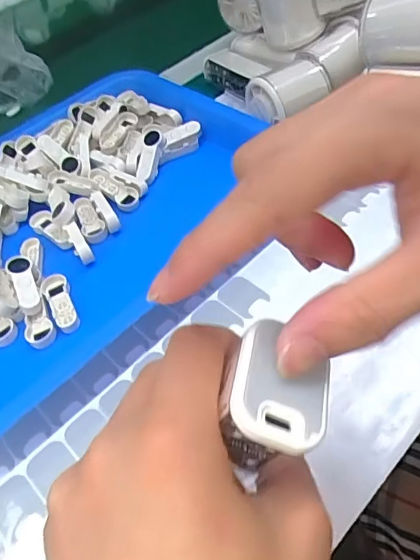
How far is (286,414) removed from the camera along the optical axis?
5.66 inches

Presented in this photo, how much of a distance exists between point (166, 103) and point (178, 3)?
0.429 meters

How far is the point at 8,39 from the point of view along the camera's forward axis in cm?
56.6

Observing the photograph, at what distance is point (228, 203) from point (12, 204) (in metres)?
0.319

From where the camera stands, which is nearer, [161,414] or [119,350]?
[161,414]

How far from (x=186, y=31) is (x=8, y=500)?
0.807 metres

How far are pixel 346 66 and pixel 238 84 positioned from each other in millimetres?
105

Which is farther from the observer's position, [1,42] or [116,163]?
[1,42]

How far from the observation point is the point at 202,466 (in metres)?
0.137

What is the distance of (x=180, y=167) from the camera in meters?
0.447

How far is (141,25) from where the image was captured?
87.7cm

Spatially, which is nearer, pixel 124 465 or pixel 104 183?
pixel 124 465

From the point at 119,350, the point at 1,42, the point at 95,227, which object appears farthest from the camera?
the point at 1,42

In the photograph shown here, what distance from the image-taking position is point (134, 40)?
0.917 m

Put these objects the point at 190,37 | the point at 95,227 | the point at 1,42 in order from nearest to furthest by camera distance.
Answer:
the point at 95,227 → the point at 1,42 → the point at 190,37

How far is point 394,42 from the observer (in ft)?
1.301

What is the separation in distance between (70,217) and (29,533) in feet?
0.721

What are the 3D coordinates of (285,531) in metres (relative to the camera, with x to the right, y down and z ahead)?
(0.022, 0.073, 0.146)

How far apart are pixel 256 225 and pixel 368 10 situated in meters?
0.357

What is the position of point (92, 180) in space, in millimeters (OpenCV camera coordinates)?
(-100, -86, 422)

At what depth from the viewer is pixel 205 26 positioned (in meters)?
0.833

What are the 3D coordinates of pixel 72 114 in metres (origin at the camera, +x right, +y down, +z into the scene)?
(-0.134, -0.162, 0.479)

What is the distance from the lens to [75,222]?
39.0 centimetres
